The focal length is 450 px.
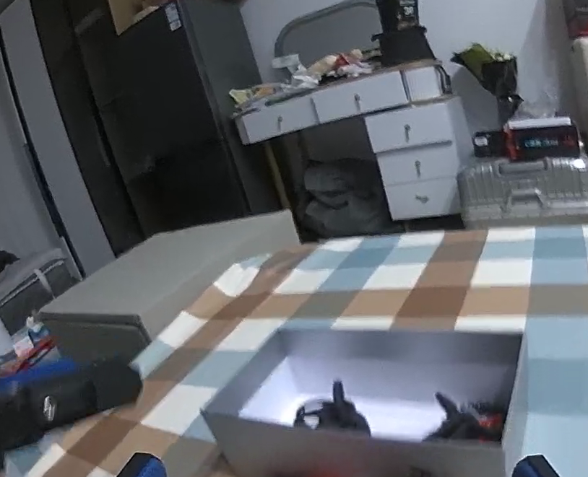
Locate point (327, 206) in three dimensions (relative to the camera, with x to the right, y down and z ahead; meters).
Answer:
(0.158, -0.157, 2.133)

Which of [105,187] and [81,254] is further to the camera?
[81,254]

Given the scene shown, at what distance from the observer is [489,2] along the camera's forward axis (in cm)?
170.5

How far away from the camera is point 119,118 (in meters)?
2.429

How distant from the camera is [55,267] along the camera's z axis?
169.5cm

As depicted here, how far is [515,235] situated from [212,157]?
1823 mm

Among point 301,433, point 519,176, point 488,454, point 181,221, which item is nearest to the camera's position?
point 488,454

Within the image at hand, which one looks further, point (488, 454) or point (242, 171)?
point (242, 171)

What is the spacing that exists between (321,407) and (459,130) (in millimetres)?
1672

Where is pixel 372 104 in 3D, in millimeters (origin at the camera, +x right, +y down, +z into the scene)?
(295, -540, 1705)

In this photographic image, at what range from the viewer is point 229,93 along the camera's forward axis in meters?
2.146

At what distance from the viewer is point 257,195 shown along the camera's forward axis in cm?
222.8

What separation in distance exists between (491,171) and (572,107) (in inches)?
31.50

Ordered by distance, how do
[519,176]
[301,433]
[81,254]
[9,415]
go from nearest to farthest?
[9,415] < [301,433] < [519,176] < [81,254]

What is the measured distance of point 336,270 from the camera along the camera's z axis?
0.583m

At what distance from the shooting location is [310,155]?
2.378 m

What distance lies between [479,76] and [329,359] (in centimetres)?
175.7

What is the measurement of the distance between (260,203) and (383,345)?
198.6 cm

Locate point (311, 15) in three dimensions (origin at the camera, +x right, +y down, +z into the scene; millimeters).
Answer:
(59, -1144, 2064)

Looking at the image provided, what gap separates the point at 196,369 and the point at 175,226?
2170 millimetres

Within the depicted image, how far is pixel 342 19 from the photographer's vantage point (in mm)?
2005

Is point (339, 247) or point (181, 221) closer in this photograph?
point (339, 247)

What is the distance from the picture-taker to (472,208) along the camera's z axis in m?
1.441
